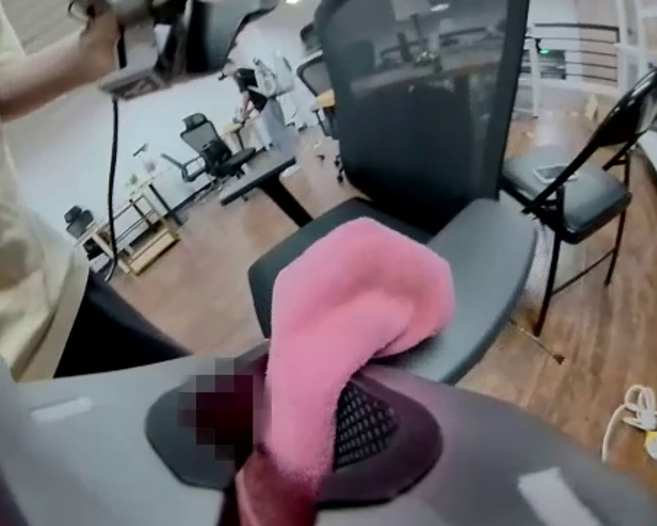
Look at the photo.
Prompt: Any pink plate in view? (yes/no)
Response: No

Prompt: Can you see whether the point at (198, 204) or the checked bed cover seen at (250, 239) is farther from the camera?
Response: Not in view

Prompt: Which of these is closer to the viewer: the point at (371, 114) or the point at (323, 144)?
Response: The point at (371, 114)

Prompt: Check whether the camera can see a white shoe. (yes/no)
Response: No

